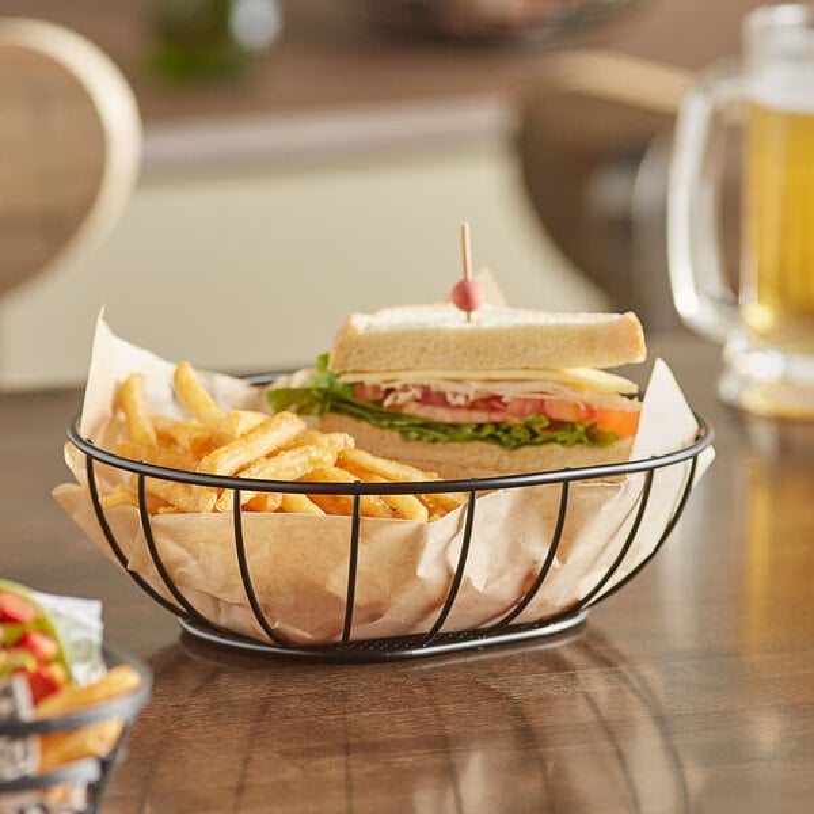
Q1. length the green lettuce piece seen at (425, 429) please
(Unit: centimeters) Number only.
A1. 13.3

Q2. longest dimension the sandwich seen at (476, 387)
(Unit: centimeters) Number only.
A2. 13.8

